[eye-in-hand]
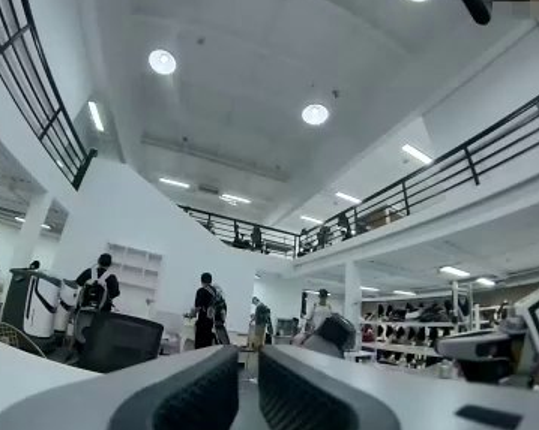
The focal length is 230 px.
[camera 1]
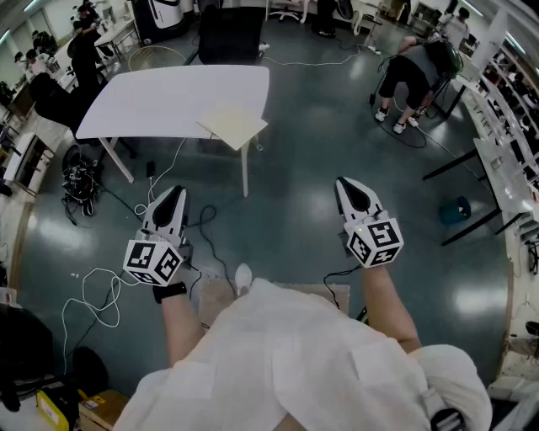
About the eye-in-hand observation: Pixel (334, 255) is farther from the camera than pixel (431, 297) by 1.78 m.
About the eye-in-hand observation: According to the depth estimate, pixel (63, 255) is 3.20 m from the camera.
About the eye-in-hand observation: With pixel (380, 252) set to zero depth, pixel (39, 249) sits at 0.67 m.
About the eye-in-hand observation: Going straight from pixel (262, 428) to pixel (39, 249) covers 7.28 m.
